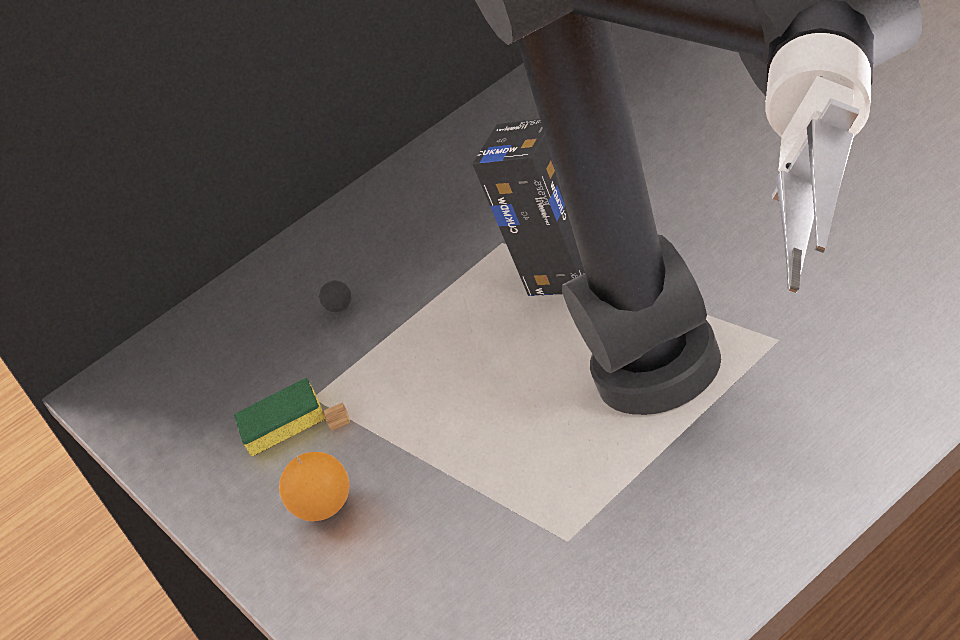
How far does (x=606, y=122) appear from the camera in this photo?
1191 millimetres

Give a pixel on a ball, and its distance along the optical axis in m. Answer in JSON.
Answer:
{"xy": [335, 296], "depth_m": 1.752}

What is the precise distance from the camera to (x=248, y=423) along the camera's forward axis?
1618 millimetres

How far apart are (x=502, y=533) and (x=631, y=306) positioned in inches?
9.59

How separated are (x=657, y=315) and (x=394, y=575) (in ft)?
1.14

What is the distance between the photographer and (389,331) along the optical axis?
1707mm

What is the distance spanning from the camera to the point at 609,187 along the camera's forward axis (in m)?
1.25

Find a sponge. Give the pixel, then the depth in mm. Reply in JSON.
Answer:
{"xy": [279, 417], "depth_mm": 1606}

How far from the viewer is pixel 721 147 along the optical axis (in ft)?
5.79

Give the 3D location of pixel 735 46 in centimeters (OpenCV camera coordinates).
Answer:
(18.9, -20.3, 108.8)

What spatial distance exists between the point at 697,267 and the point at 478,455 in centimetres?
32.8

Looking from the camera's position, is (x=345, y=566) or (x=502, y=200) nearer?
(x=345, y=566)

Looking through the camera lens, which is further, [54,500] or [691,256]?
[54,500]

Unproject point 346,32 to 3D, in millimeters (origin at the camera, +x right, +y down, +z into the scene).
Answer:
(-178, -383, 1958)

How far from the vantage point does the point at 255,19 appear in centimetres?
187.7

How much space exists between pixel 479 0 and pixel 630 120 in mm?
178

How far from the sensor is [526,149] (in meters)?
1.54

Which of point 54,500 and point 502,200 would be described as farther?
point 54,500

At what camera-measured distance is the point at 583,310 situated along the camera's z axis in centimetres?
138.0
